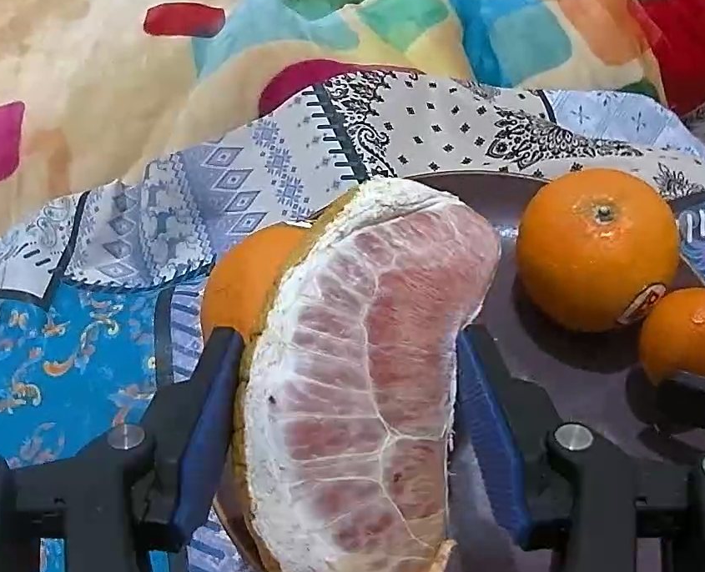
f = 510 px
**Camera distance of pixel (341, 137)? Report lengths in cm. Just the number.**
31.7

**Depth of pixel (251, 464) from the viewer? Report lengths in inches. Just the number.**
3.9

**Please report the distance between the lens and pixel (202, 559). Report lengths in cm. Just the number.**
15.1

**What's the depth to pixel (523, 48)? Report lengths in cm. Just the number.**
42.6

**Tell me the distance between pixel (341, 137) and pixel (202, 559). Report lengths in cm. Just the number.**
25.4

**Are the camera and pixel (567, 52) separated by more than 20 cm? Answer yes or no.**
yes

